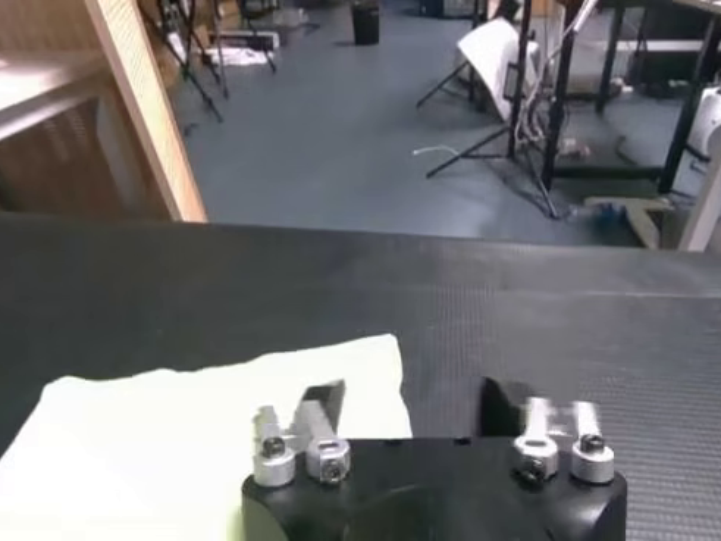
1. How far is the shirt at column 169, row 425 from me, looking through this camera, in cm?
The camera is separated from the shirt at column 169, row 425 by 24.1cm.
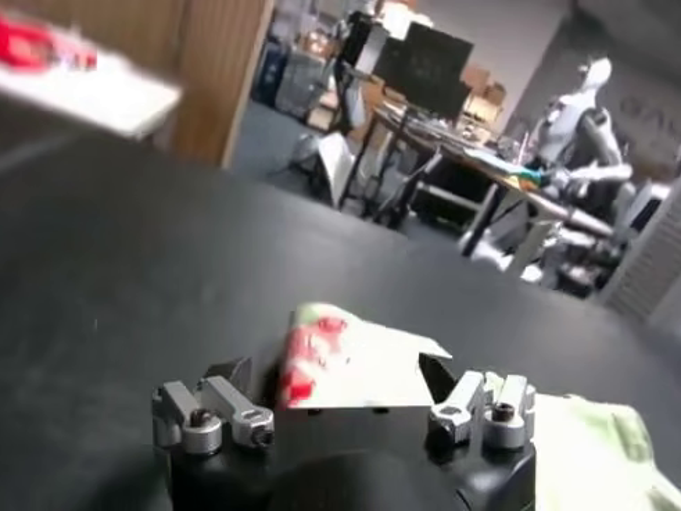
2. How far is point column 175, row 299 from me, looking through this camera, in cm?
The camera is separated from point column 175, row 299 by 30.7cm.
